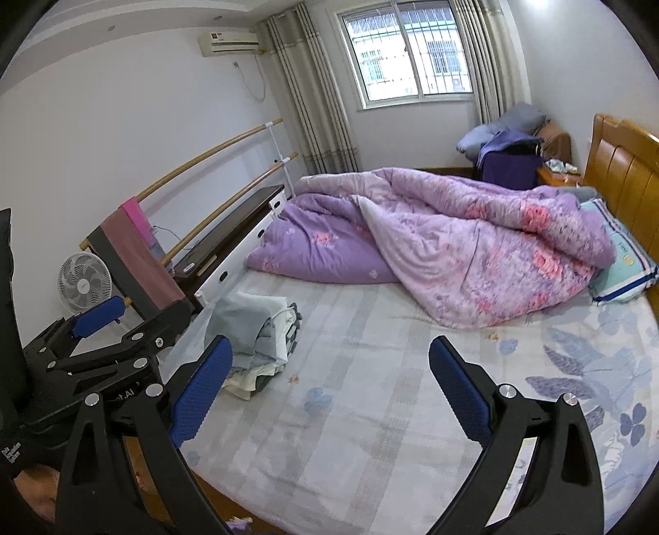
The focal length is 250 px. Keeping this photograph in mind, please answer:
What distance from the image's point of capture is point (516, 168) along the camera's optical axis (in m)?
1.45

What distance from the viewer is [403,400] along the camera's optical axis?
1.917ft

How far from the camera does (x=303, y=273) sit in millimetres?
1071

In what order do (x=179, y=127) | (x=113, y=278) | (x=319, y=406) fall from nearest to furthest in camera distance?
(x=319, y=406) → (x=113, y=278) → (x=179, y=127)

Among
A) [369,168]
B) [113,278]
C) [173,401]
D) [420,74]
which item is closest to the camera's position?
[173,401]

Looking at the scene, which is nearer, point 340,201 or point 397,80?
point 340,201

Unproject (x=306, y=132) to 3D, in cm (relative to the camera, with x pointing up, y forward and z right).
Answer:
(175.7, 297.6, -29.9)

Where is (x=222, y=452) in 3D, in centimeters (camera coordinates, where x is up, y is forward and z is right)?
(-55.3, 56.1, -32.0)

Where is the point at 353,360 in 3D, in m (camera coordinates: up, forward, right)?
(-0.281, 0.730, 0.074)

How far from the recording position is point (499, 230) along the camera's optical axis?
75.2 centimetres

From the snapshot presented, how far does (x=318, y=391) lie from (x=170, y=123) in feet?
7.40

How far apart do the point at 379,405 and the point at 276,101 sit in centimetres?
354.4

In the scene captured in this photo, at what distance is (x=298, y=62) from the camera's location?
240.3cm

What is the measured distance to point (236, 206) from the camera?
2434mm

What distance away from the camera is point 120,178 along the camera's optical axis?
1272mm

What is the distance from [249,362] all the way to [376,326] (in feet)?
1.36

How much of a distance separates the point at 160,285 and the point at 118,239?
1.399ft

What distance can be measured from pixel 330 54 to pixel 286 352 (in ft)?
10.64

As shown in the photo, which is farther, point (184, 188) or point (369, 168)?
point (369, 168)

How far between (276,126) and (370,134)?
1.20 metres

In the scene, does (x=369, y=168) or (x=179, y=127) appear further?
(x=369, y=168)

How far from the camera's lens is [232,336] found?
677 millimetres

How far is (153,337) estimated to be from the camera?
104 millimetres
